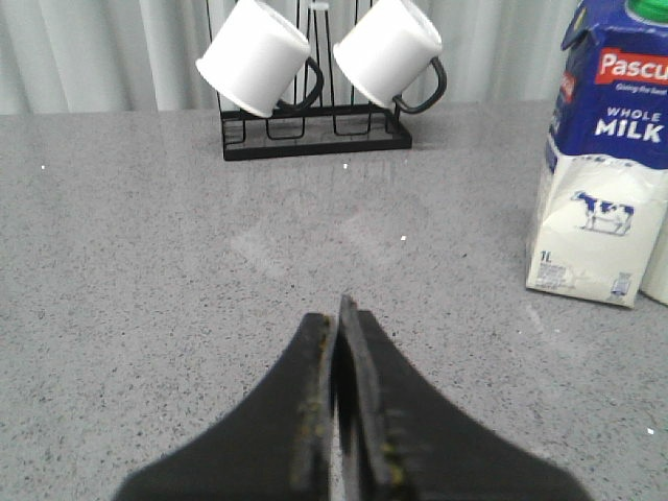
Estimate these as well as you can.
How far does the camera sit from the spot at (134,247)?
0.435m

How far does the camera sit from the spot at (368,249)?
0.435m

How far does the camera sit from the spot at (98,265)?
0.413m

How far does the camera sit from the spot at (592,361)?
0.331m

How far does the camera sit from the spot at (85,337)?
0.345m

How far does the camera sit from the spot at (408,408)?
0.075m

